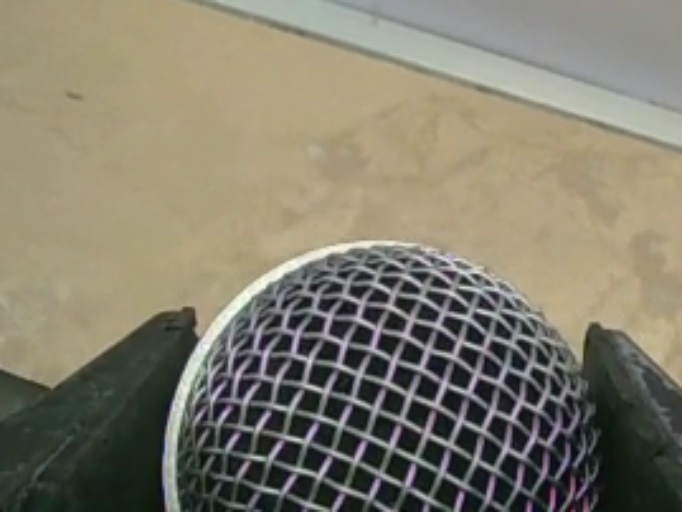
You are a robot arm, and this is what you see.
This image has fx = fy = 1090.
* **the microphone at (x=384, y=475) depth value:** 4.5 inches
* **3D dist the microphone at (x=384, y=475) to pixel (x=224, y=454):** 0.7 inches
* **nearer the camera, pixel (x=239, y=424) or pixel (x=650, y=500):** pixel (x=650, y=500)
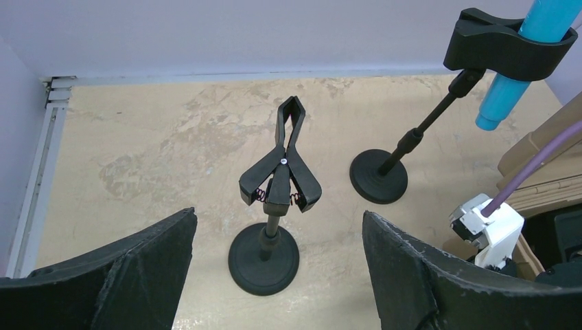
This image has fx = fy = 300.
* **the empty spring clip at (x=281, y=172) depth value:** 7.3 inches
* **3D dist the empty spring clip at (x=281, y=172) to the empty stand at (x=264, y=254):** 11.5 inches
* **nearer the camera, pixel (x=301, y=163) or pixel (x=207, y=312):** pixel (x=301, y=163)
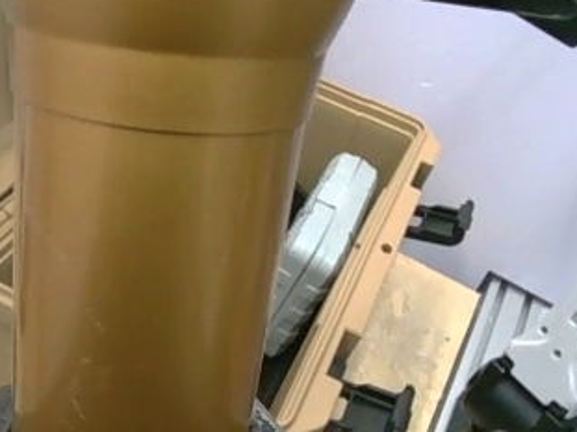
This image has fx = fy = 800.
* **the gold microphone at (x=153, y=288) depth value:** 3.6 inches
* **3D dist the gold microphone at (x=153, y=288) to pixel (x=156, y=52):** 1.1 inches
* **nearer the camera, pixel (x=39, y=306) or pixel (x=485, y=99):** pixel (x=39, y=306)
